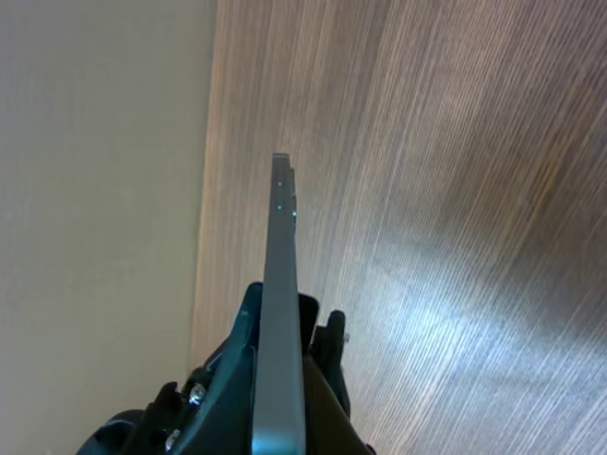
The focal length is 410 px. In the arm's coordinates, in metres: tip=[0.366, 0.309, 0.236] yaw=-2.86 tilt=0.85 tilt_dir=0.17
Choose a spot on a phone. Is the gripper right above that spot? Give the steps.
Phone: at (281, 278)
Spot straight below the gripper: (580, 197)
Gap right in the picture ~ -0.008 m
Gap up in the picture ~ 0.020 m, ignoring height (the point only appears below the landing spot because of the viewpoint)
Picture right, in the arm's axes = (cos(yaw), sin(yaw)) = (cos(-2.86), sin(-2.86)) = (-0.961, -0.278)
Picture up, in the arm's axes = (-sin(yaw), cos(yaw)) = (0.278, -0.961)
Move = gap right * picture right + gap up * picture up = -0.008 * (-0.961, -0.278) + 0.020 * (0.278, -0.961) = (0.013, -0.017) m
Goal = tip + move = (0.366, 0.309) + (0.013, -0.017) = (0.379, 0.292) m
Length of the move = sqrt(0.013**2 + (-0.017)**2) = 0.021 m
Lined up (within 0.02 m)? 0.021 >= 0.02, so no
